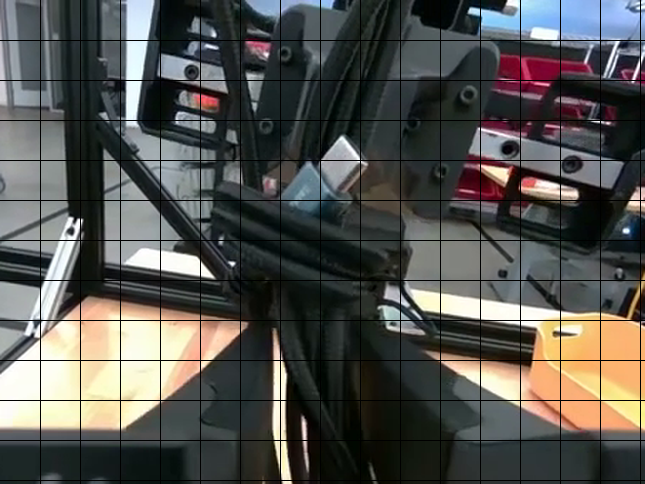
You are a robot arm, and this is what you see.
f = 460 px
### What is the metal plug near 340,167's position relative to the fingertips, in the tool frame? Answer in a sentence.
I'd say 5 millimetres to the right, 40 millimetres up and 2 millimetres back.

